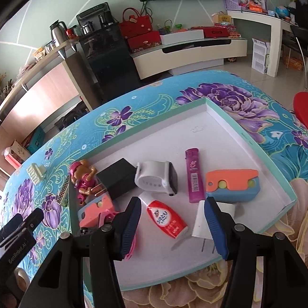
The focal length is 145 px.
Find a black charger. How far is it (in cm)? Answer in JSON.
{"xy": [116, 177], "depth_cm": 18.0}
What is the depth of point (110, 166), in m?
0.20
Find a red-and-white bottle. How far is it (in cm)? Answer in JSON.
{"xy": [167, 219], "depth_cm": 15.7}
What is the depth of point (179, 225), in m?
0.15
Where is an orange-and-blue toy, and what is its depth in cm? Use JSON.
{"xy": [232, 186], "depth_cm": 16.1}
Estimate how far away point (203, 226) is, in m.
0.14
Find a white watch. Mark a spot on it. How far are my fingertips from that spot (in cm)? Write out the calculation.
Where the fingertips would meet: at (172, 203), depth: about 12.9 cm
White watch: at (156, 177), depth: about 15.5 cm
Ahead = object depth - fingertip depth = 15.5 - 12.9 = 2.6 cm
Right of the fingertips: about -1.7 cm
Down from the fingertips: about -2.0 cm
Straight-line distance = sqrt(ahead^2 + right^2 + down^2) = sqrt(2.6^2 + (-1.7)^2 + (-2.0)^2) = 3.7 cm
